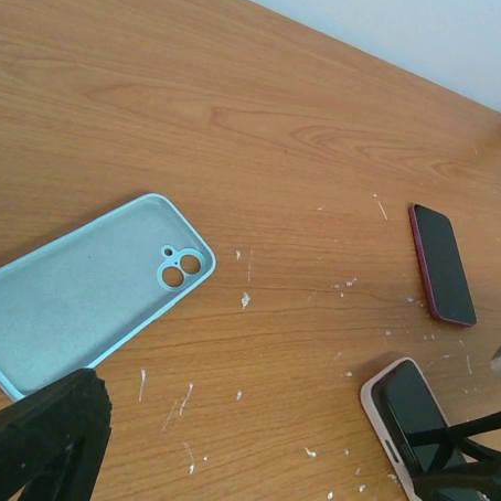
### Distance between end-effector fingertips and the phone case at (44, 318)? Answer in centimetres.
It's 21.8 centimeters.

### how far forward must the claw go to be level with the black phone at (448, 297)
Answer in centimetres.
Approx. 33.3 centimeters.

### To get my fingers lined up with the black phone at (448, 297), which way and how far do I move sideways? Answer in centimetres.
It comes to 15.3 centimeters right.

